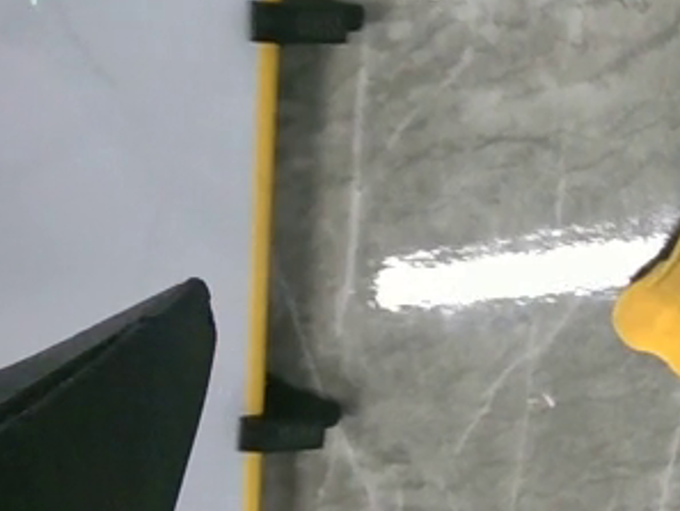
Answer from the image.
Input: How far does the camera sit from point (637, 441)? In cm, please. Leave out the unit.
Output: 28.7
Input: which one closer to camera, point (62, 443) or point (365, 253)?
Output: point (62, 443)
Input: If you stretched a string from point (62, 443) straight to point (165, 255), how long would it be? In cm, please. Leave out the unit.
Output: 20.8
